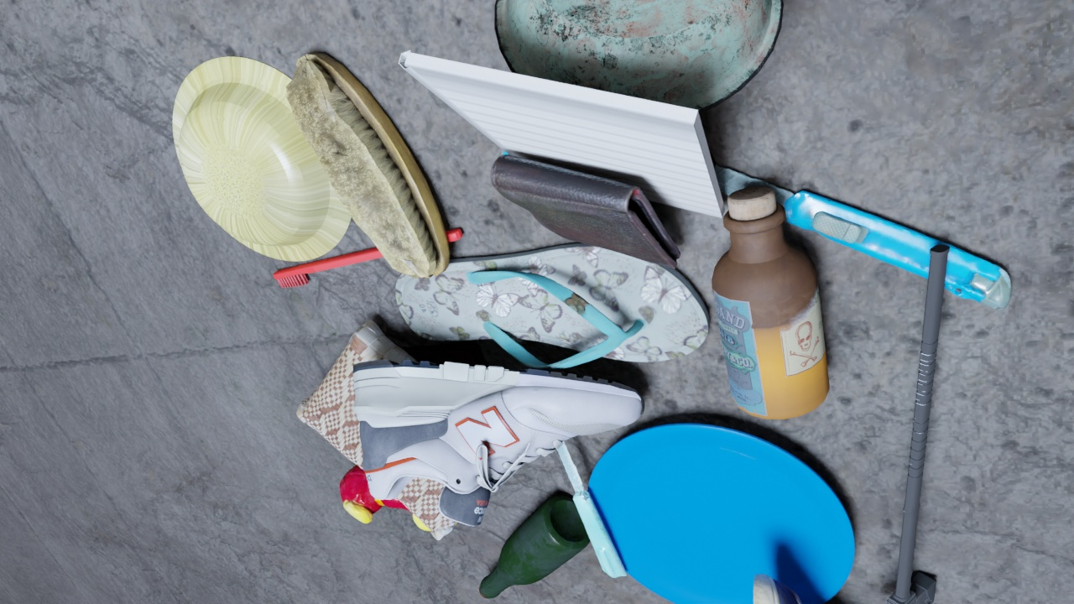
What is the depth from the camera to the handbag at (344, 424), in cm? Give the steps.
Edges: (304, 400), (452, 530)
Physical span across the line of sight: about 18.1 cm
Apparent span = sqrt((452 - 304)^2 + (530 - 400)^2) = 197 px
Focal length: about 770 px
Depth = focal length * physical span / apparent span = 770 * 18.1 / 197 = 70.7 cm
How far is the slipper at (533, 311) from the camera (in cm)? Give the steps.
Edges: (396, 280), (708, 315)
Physical span across the line of sight: about 24.7 cm
Apparent span = sqrt((708 - 396)^2 + (315 - 280)^2) = 314 px
Depth = focal length * physical span / apparent span = 770 * 24.7 / 314 = 60.6 cm
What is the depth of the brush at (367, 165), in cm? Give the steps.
Edges: (309, 53), (432, 275)
Physical span across the line of sight: about 19.7 cm
Apparent span = sqrt((432 - 309)^2 + (275 - 53)^2) = 254 px
Depth = focal length * physical span / apparent span = 770 * 19.7 / 254 = 59.7 cm
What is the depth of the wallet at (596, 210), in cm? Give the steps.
Edges: (492, 183), (667, 232)
Physical span across the line of sight: about 12.1 cm
Apparent span = sqrt((667 - 492)^2 + (232 - 183)^2) = 182 px
Depth = focal length * physical span / apparent span = 770 * 12.1 / 182 = 51.2 cm
